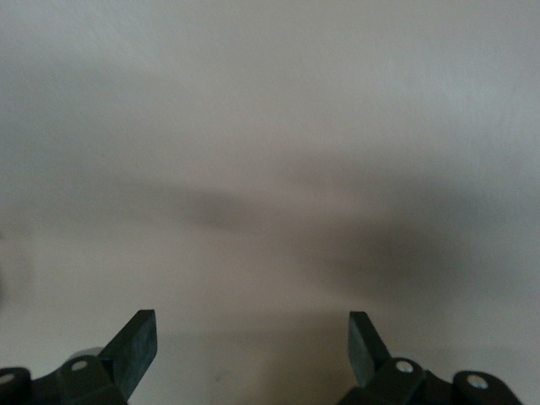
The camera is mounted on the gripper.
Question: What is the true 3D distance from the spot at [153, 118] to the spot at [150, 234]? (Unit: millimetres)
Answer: approx 103 millimetres

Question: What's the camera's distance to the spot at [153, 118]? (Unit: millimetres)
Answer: The spot at [153, 118] sits about 266 millimetres away.

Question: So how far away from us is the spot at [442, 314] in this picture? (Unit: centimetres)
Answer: 33 centimetres or so.

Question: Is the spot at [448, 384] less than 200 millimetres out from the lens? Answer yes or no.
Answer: yes

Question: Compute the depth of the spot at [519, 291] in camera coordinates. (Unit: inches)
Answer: 13 inches, roughly.

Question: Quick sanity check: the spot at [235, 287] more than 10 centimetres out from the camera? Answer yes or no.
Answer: yes

